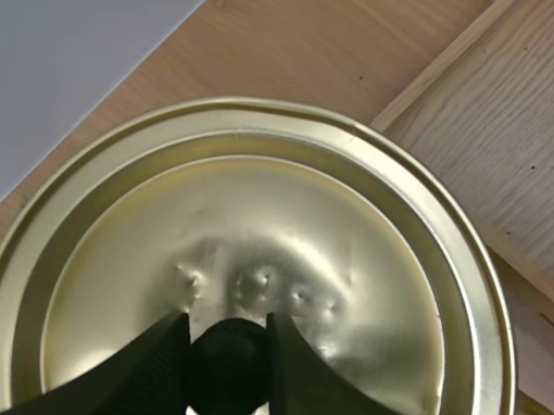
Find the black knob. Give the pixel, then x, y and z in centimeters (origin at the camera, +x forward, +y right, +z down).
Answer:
(230, 379), at (11.2, -1.3, 4.7)

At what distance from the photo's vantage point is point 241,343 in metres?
0.113

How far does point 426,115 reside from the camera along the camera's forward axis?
9.37 inches

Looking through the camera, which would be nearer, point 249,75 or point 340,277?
point 340,277

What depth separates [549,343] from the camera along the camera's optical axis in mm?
211

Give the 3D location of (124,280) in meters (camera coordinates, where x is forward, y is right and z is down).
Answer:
(0.144, -0.053, 0.025)

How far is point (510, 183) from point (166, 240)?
0.181m

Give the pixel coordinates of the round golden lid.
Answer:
(277, 227)

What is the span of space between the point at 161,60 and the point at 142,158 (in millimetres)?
165

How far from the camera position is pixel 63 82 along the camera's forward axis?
0.288 meters

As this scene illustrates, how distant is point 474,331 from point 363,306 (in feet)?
0.116

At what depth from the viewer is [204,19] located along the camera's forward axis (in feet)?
0.932

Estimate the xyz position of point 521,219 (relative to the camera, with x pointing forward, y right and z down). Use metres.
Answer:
(0.218, 0.127, 0.007)

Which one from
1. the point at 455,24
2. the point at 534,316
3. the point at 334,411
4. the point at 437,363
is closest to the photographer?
the point at 334,411

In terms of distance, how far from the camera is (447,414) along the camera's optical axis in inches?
5.32

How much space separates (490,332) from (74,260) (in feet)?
0.459

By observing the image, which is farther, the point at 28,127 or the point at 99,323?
the point at 28,127

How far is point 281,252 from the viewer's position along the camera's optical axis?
0.143 meters

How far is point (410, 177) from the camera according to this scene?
0.135 meters
